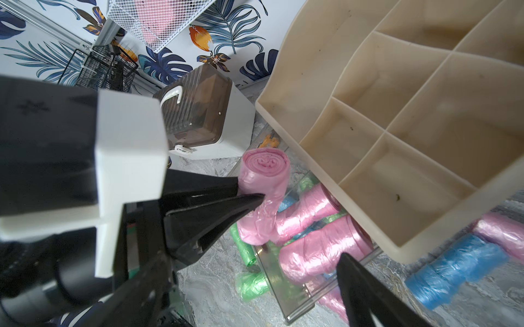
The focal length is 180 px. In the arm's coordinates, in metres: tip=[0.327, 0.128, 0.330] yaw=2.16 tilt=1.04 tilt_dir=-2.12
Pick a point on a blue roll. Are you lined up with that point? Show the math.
Blue roll: at (472, 257)
Where the gripper would land, going straight down: (327, 259)
Offset right in the image ≈ 0.134 m
Offset up in the image ≈ 0.003 m
Image right, in the arm's axes = (cos(yaw), sin(yaw)) = (cos(2.16), sin(2.16)) = (-0.556, 0.831)
Image up, in the arm's axes = (-sin(yaw), cos(yaw)) = (-0.831, -0.556)
Move = offset right × image right + offset up × image up = 0.134 × (-0.556, 0.831) + 0.003 × (-0.831, -0.556) = (-0.077, 0.110) m
Target = tip + move = (0.327, 0.128) + (-0.077, 0.110) = (0.250, 0.238) m
Length of the move = √((-0.077)² + 0.110²) = 0.134 m
Lined up (within 0.02 m)? 0.134 ≥ 0.02, so no
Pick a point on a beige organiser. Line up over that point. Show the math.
Beige organiser: at (392, 98)
Where the gripper would land, going straight down: (327, 259)
Offset right in the image ≈ 0.088 m
Offset up in the image ≈ 0.122 m
Image right, in the arm's axes = (cos(yaw), sin(yaw)) = (cos(2.16), sin(2.16)) = (-0.556, 0.831)
Image up, in the arm's axes = (-sin(yaw), cos(yaw)) = (-0.831, -0.556)
Move = offset right × image right + offset up × image up = 0.088 × (-0.556, 0.831) + 0.122 × (-0.831, -0.556) = (-0.150, 0.005) m
Target = tip + move = (0.327, 0.128) + (-0.150, 0.005) = (0.177, 0.133) m
Length of the move = √((-0.150)² + 0.005²) = 0.150 m
Lined up before moving (within 0.02 m)? 0.150 ≥ 0.02, so no
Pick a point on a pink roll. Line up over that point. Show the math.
Pink roll: at (264, 165)
Where the gripper would land, going straight down: (327, 259)
Offset right in the image ≈ -0.024 m
Offset up in the image ≈ 0.076 m
Image right, in the arm's axes = (cos(yaw), sin(yaw)) = (cos(2.16), sin(2.16)) = (-0.556, 0.831)
Image up, in the arm's axes = (-sin(yaw), cos(yaw)) = (-0.831, -0.556)
Move = offset right × image right + offset up × image up = -0.024 × (-0.556, 0.831) + 0.076 × (-0.831, -0.556) = (-0.050, -0.062) m
Target = tip + move = (0.327, 0.128) + (-0.050, -0.062) = (0.277, 0.066) m
Length of the move = √((-0.050)² + (-0.062)²) = 0.080 m
Lined up before moving (within 0.02 m)? 0.080 ≥ 0.02, so no
